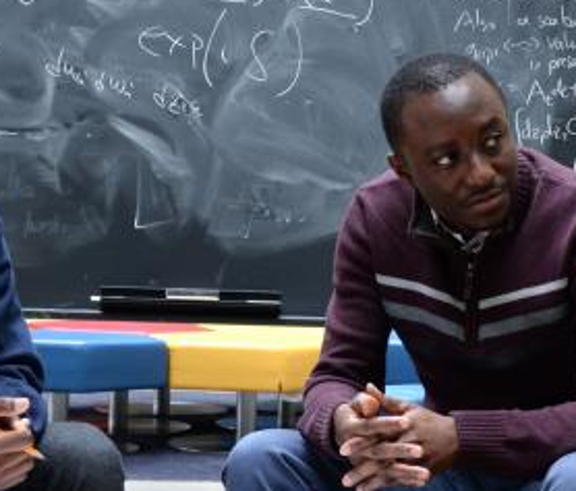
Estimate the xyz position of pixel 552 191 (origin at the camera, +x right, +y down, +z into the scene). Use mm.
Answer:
(419, -86, 2340)

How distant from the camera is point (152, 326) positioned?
4.57m

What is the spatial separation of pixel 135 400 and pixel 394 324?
3931 mm

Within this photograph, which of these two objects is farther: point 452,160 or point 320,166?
point 320,166

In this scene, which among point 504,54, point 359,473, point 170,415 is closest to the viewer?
point 359,473

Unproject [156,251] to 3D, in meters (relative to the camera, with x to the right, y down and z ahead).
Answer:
(-0.41, 0.02, 4.77)

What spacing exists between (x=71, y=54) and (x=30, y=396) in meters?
2.53

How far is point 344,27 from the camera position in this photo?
469 cm

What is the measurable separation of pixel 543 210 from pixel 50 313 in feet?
8.96

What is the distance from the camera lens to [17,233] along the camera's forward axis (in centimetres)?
475

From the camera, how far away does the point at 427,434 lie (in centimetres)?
209

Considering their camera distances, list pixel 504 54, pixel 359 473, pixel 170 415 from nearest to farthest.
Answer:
pixel 359 473, pixel 504 54, pixel 170 415

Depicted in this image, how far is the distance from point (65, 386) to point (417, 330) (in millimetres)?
1909

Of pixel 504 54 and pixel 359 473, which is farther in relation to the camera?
pixel 504 54

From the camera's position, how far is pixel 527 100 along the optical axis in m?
4.65

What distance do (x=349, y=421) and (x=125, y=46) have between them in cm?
280

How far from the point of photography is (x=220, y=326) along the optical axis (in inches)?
183

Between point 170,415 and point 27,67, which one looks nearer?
point 27,67

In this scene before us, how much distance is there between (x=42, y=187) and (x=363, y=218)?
2466mm

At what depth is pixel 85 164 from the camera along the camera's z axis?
15.5 feet

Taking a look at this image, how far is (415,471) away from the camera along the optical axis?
2061 millimetres

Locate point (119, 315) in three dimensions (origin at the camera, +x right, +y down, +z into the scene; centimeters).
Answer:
(-53, 22, 472)

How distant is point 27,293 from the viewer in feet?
15.6
